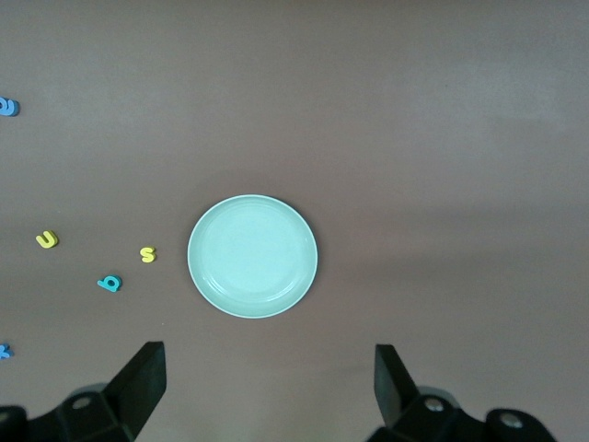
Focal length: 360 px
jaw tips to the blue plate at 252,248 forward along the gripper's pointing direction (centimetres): 39.6
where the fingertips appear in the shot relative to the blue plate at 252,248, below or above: below
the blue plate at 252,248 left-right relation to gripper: left
